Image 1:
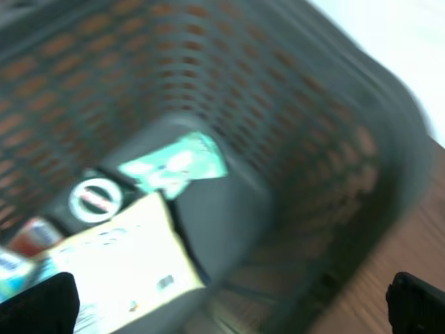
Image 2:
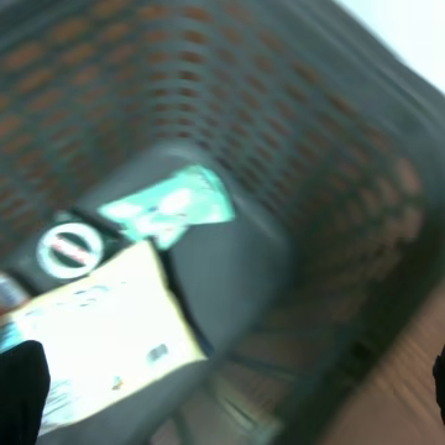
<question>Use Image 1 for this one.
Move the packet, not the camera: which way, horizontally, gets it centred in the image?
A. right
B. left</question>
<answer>A</answer>
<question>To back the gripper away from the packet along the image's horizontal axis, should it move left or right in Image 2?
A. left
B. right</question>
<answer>B</answer>
